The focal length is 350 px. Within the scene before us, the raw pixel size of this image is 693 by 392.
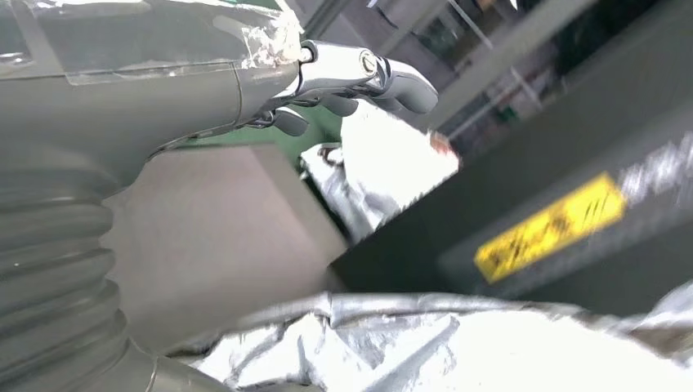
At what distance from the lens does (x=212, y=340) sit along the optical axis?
19.0 centimetres

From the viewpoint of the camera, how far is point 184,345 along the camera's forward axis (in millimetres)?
179

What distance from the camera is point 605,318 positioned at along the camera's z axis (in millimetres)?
197
